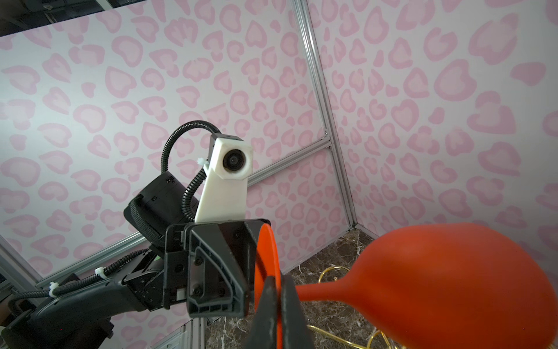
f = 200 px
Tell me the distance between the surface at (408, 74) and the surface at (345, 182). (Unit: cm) 45.9 centimeters
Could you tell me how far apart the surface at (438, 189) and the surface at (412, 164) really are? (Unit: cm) 8.3 centimeters
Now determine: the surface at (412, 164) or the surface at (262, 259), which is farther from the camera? The surface at (412, 164)
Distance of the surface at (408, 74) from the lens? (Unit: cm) 45.9 centimeters
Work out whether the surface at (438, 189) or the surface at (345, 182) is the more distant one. The surface at (345, 182)
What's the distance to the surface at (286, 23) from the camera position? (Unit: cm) 66.2 centimeters
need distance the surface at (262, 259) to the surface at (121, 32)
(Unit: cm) 71.5 centimeters
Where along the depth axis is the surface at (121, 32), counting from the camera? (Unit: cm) 52.8 centimeters
